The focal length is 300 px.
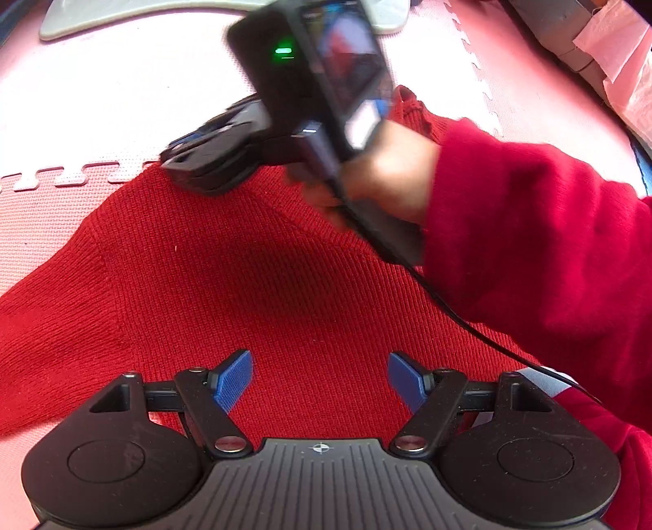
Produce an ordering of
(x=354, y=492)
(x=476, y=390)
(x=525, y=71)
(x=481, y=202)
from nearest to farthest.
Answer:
(x=354, y=492)
(x=476, y=390)
(x=481, y=202)
(x=525, y=71)

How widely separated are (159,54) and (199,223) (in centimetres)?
26.2

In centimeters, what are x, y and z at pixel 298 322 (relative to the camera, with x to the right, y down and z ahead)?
(-2.4, 4.2, 26.1)

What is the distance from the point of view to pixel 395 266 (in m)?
0.29

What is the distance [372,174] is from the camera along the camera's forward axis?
0.480ft

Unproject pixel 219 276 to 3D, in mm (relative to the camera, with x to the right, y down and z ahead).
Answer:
(-91, 2, 248)

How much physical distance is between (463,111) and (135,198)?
1.426ft

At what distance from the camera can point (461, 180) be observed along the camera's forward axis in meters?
0.14

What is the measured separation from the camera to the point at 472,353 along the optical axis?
0.991 ft

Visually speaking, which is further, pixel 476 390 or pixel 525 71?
pixel 525 71

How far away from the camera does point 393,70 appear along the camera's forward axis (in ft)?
1.15

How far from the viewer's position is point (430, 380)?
0.10 m

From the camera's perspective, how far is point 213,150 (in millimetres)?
135

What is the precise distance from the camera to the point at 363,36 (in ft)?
0.39

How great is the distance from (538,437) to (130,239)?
29.3 centimetres

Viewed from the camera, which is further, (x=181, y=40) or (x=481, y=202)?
(x=181, y=40)

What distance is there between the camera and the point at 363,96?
12.0 centimetres

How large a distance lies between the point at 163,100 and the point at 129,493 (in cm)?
36.0

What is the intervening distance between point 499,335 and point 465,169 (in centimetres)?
25.2

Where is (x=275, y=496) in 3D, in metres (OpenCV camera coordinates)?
(-0.009, 0.040, 0.043)

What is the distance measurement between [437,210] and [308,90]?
0.289 ft

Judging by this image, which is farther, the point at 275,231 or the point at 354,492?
the point at 275,231

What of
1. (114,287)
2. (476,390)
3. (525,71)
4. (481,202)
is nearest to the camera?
(476,390)
